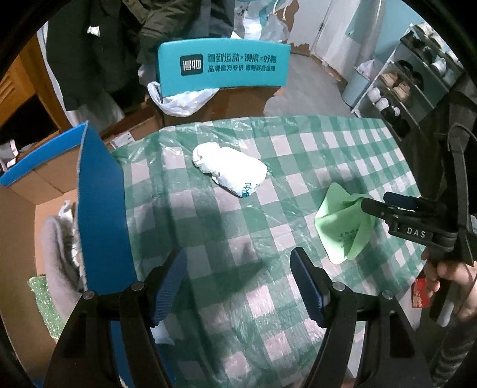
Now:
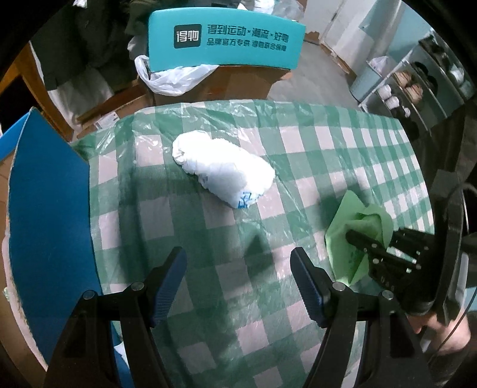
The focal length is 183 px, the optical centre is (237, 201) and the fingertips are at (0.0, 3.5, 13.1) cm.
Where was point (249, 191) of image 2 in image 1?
[249, 182]
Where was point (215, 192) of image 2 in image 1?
[225, 184]
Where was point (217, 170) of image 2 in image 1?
[226, 170]
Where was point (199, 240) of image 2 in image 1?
[215, 220]
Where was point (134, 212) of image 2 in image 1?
[166, 202]
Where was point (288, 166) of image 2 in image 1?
[279, 166]
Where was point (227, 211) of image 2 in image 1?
[234, 199]
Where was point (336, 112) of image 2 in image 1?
[318, 120]
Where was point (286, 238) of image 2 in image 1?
[281, 219]
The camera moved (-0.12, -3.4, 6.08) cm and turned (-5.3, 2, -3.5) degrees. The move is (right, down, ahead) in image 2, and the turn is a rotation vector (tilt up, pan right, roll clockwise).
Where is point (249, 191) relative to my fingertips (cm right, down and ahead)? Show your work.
Same point in image 1: (249, 182)
Lens distortion: small
Corrected for the turn = (249, 182) rotated by (5.3, -2, 3.5) degrees = (244, 165)
Parallax in y = 165 - 191 = -26 px
Pixels from centre = 165 - 201 = -36 px
Depth = (focal length * move down - pixels from centre * move ahead) / parallax = (183 * (-3.4) - (-36) * 6.08) / (-26) = (-622.2 - (-218.88)) / (-26) = -403.32 / (-26) = 15.5 cm
Right of the camera = (x - centre x) * depth / focal length = (249 - 237) * 15.5 / 183 = 1.0 cm
Down from the camera = (y - centre y) * depth / focal length = (191 - 201) * 15.5 / 183 = -0.8 cm
Offset = (right, down, depth) - fingertips = (1.0, -0.8, 15.5) - (0.0, 3.5, 13.1) = (1.0, -4.3, 2.4) cm
Between the fingers? no
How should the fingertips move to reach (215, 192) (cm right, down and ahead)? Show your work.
Same point in image 1: (225, 184)
Lens distortion: small
Corrected for the turn = (225, 184) rotated by (5.3, -2, 3.5) degrees = (220, 166)
Parallax in y = 166 - 192 = -26 px
Pixels from centre = 166 - 201 = -35 px
Depth = (focal length * move down - pixels from centre * move ahead) / parallax = (183 * (-3.4) - (-35) * 6.08) / (-26) = (-622.2 - (-212.8)) / (-26) = -409.4 / (-26) = 15.7 cm
Right of the camera = (x - centre x) * depth / focal length = (215 - 237) * 15.7 / 183 = -1.9 cm
Down from the camera = (y - centre y) * depth / focal length = (192 - 201) * 15.7 / 183 = -0.8 cm
Offset = (right, down, depth) - fingertips = (-1.9, -0.8, 15.7) - (0.0, 3.5, 13.1) = (-1.9, -4.3, 2.6) cm
Between the fingers? no
